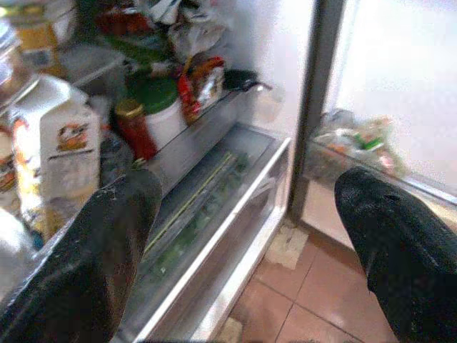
The width of the green lid at (158, 93) is 75mm.
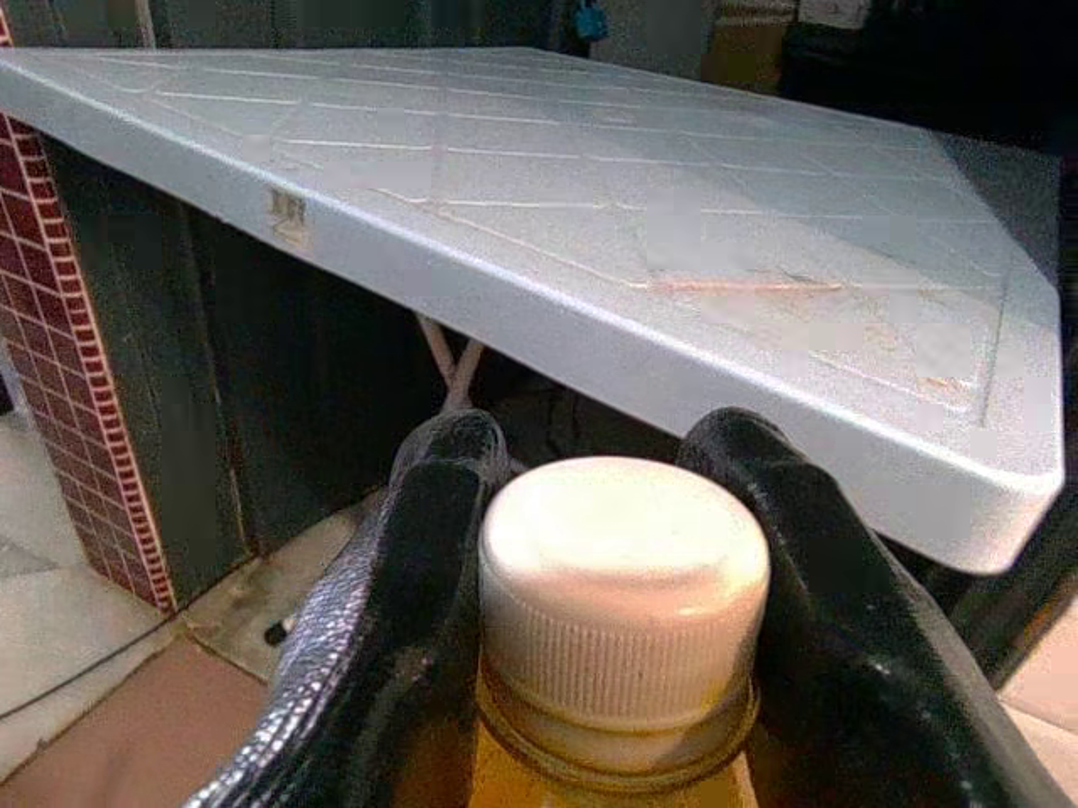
The width of the white cap is 26mm.
